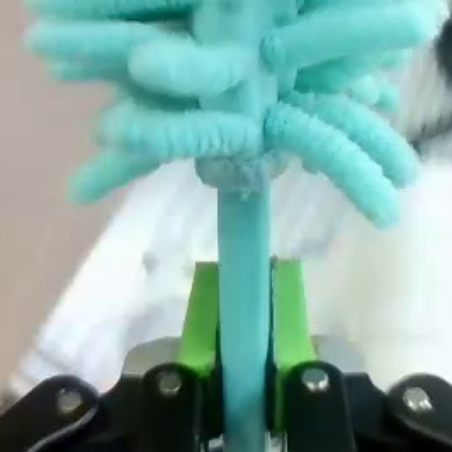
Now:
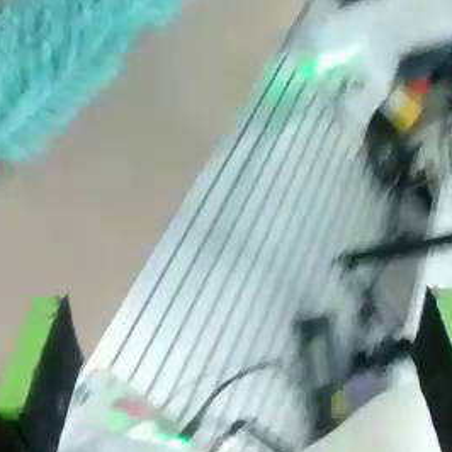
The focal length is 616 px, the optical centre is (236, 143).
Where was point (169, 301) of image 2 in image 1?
hidden
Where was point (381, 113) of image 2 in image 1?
out of view
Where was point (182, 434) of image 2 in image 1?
hidden
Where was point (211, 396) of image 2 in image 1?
hidden
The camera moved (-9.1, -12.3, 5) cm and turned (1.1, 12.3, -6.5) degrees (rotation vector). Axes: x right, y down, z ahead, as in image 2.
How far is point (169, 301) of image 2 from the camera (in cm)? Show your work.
Match in image 1: hidden, so can't triangulate
Depth by eye ≈ 70.8 cm
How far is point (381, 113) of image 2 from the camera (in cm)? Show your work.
Match in image 1: out of view, so can't triangulate
Depth by eye ≈ 119.0 cm
